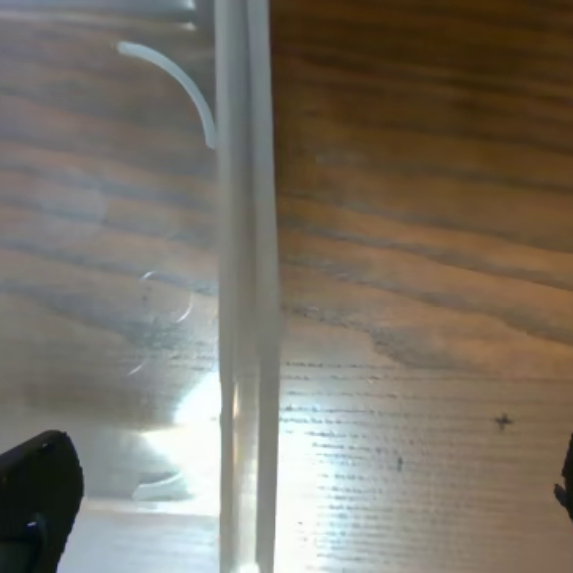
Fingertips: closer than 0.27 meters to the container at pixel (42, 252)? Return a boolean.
true
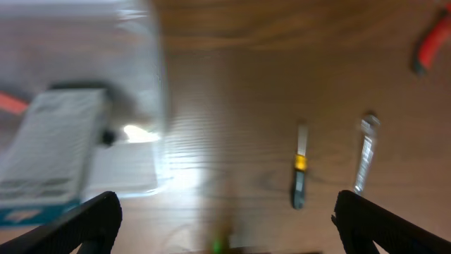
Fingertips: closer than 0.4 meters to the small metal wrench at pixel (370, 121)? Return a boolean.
true
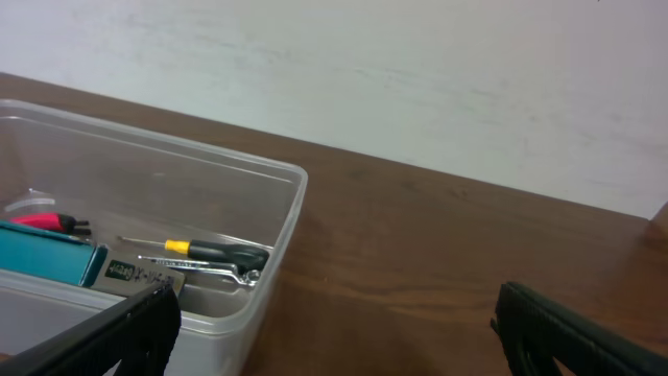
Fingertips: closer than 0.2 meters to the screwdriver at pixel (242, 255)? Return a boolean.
false
